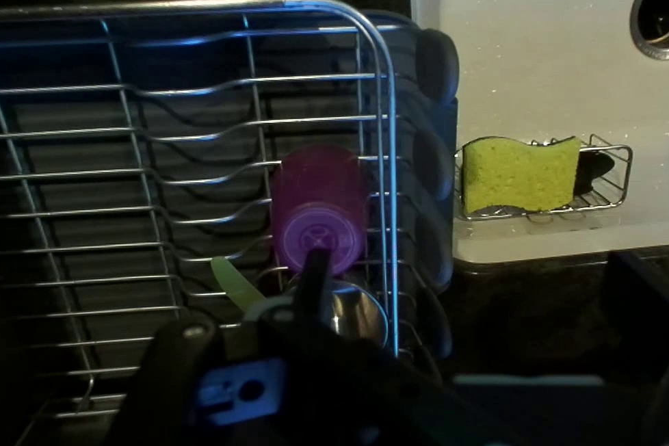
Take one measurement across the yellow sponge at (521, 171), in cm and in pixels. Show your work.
Actual span ≈ 7.0 cm
Endpoints: (521, 142), (521, 207)
Span in the image = 207 − 142 = 65 px
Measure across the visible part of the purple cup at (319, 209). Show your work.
Actual span ≈ 6.3 cm
Endpoints: (271, 208), (366, 210)
Span in the image = √((366 − 271)² + (210 − 208)²) = 95 px
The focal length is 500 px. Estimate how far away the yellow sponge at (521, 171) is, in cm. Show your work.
Distance = focal length × actual span ÷ span in the image = 500 × 7.0 ÷ 65 = 53.8 cm
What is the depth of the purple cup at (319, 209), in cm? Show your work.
Distance = focal length × actual span ÷ span in the image = 500 × 6.3 ÷ 95 = 33.2 cm
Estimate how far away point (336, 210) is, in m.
0.30
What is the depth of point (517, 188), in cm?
51.2
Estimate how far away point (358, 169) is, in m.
0.36
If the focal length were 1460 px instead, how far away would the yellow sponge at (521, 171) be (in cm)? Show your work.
Distance = focal length × actual span ÷ span in the image = 1460 × 7.0 ÷ 65 = 157.2 cm
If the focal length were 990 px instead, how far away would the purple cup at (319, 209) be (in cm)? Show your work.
Distance = focal length × actual span ÷ span in the image = 990 × 6.3 ÷ 95 = 65.7 cm
